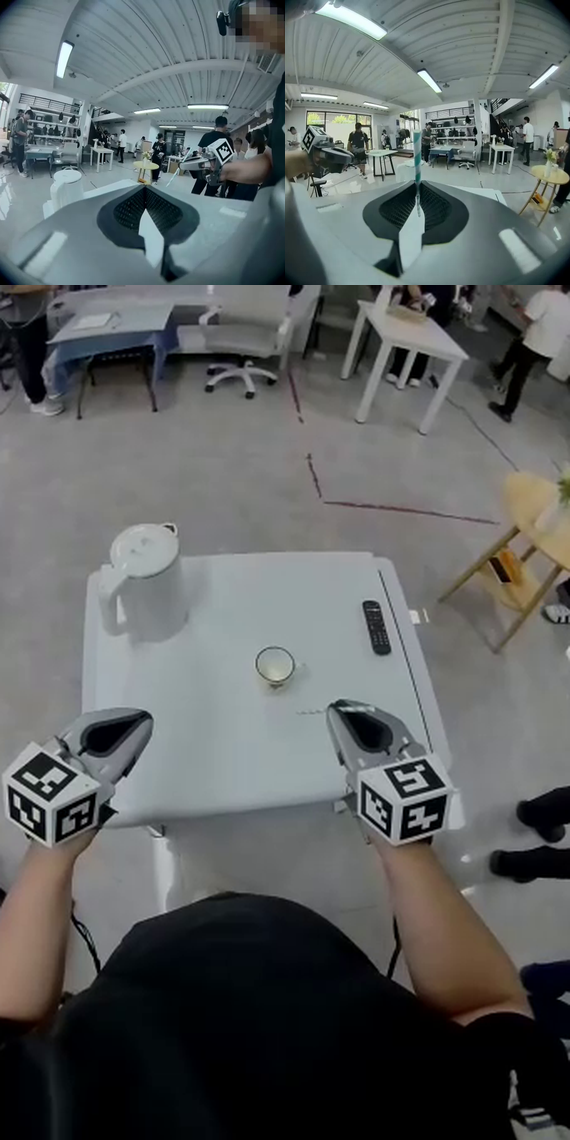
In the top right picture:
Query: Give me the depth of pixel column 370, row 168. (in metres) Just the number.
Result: 2.815
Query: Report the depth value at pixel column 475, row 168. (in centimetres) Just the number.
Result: 259.0
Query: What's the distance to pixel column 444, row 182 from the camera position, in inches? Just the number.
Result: 77.3
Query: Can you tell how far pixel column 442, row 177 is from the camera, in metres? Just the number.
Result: 2.233
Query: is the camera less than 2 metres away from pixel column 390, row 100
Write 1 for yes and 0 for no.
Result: 0
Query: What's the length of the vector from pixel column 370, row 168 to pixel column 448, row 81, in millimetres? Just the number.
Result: 4103
